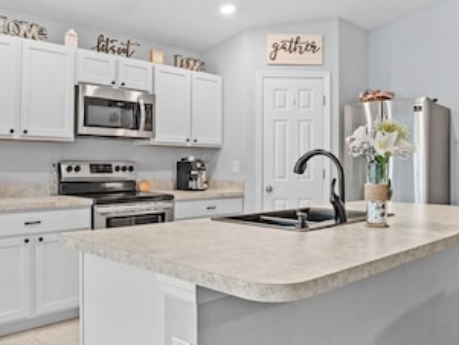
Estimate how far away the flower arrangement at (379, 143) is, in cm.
206.1
